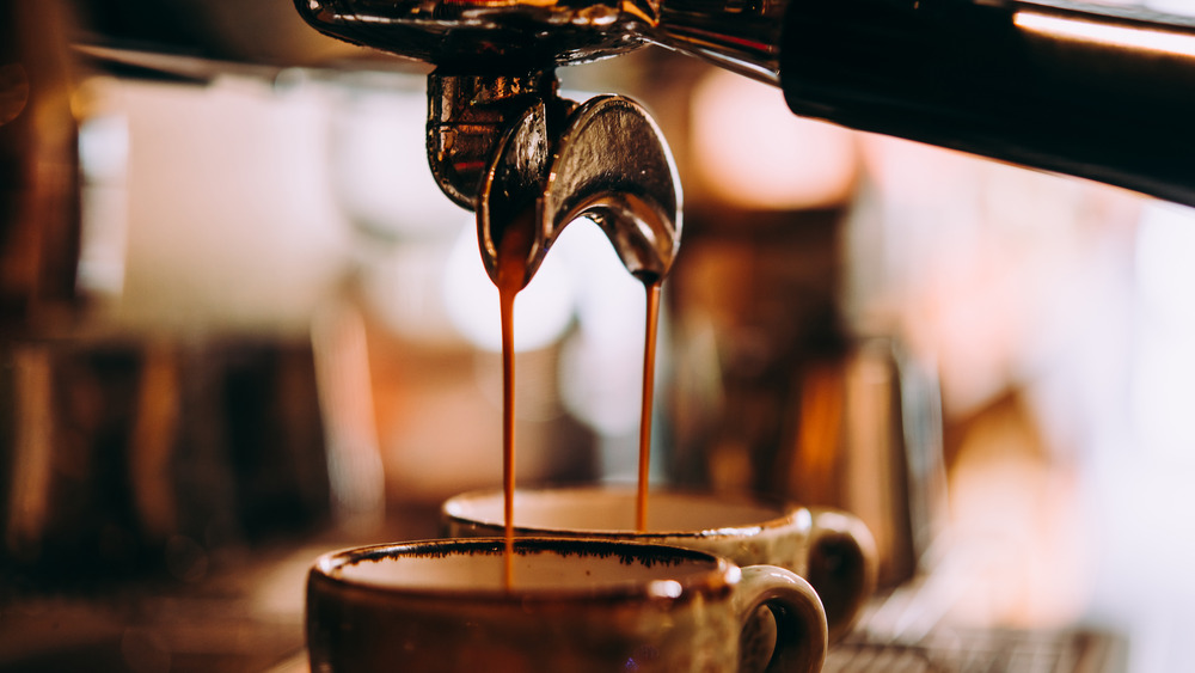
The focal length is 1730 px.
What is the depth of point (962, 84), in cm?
26.2
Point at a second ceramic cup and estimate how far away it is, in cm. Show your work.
Location: (696, 528)
Opposite edges: (448, 500), (875, 564)
Apparent size = sqrt((875 - 448)^2 + (564 - 500)^2) = 432 px
Physical size: about 8.4 cm
Distance from the camera = focal length * physical size / apparent size = 1730 * 8.4 / 432 = 33.6 cm
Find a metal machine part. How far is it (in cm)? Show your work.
Location: (555, 166)
Opposite edges: (428, 114), (679, 221)
Apparent size = sqrt((679 - 428)^2 + (221 - 114)^2) = 273 px
Physical size: about 4.4 cm
Distance from the camera = focal length * physical size / apparent size = 1730 * 4.4 / 273 = 27.9 cm
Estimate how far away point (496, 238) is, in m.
0.264
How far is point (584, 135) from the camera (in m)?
0.275
